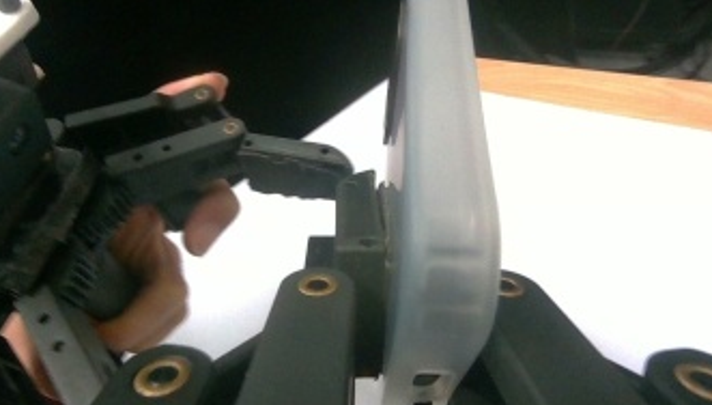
So which is further, the surface at (x=470, y=298) or the surface at (x=278, y=123)?
=> Of the two, the surface at (x=470, y=298) and the surface at (x=278, y=123), the farther is the surface at (x=278, y=123).
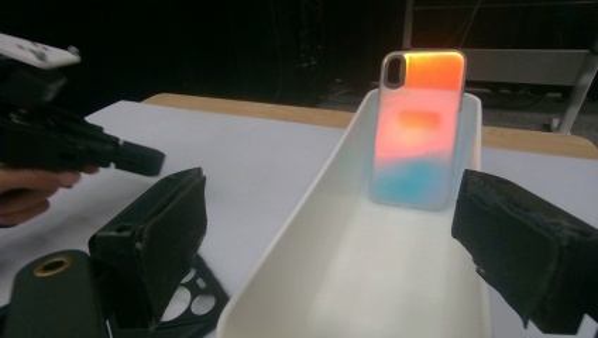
So which is further, the surface at (x=570, y=59) or the surface at (x=337, y=183)?
=> Of the two, the surface at (x=570, y=59) and the surface at (x=337, y=183), the farther is the surface at (x=570, y=59).
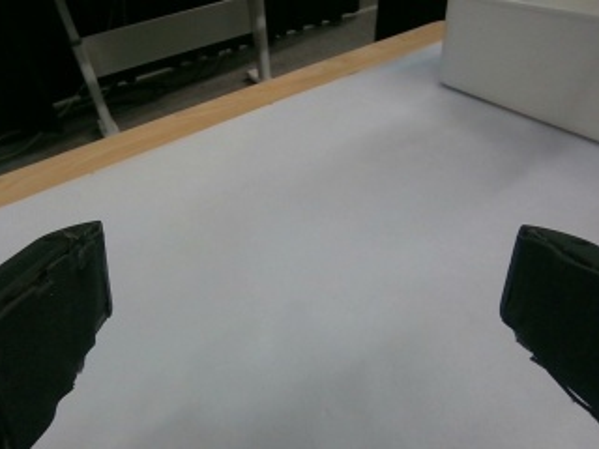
So which is further, the surface at (x=399, y=143) or the surface at (x=171, y=28)?
=> Of the two, the surface at (x=399, y=143) and the surface at (x=171, y=28), the farther is the surface at (x=171, y=28).
